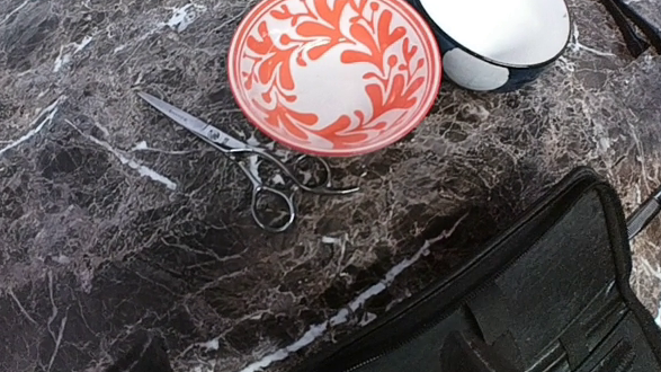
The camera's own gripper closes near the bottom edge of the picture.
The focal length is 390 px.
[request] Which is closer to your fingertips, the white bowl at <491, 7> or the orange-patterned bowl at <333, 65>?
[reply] the orange-patterned bowl
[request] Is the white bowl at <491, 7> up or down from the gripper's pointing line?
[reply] up
